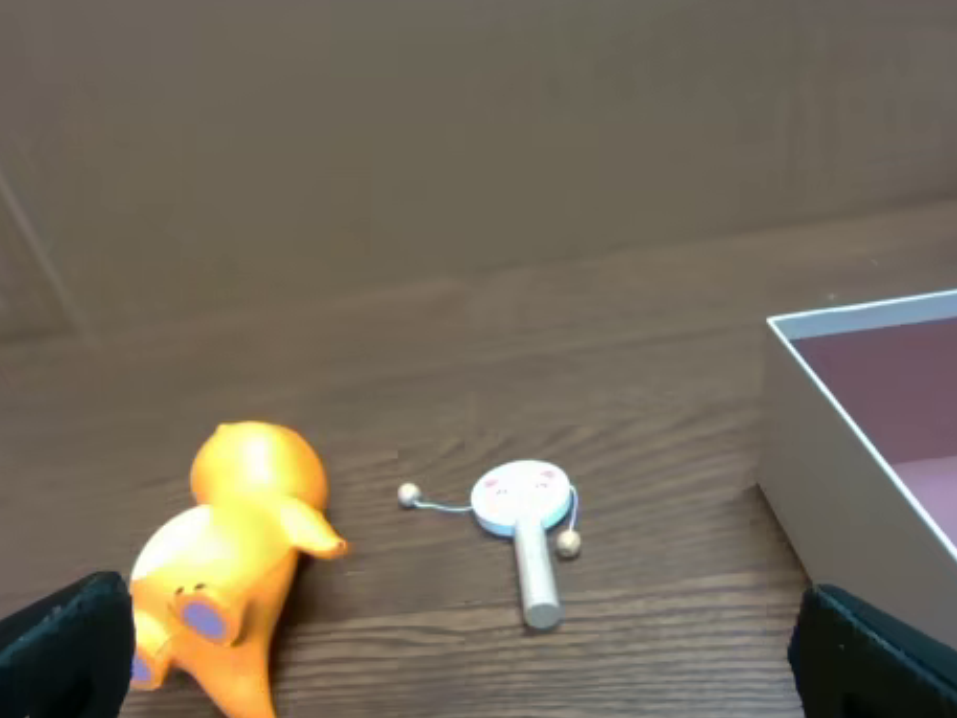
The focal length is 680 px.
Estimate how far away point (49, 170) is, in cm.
56.8
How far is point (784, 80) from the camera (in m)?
0.52
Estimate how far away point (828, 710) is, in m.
0.09
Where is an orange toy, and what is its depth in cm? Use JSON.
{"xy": [210, 578], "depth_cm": 24.2}
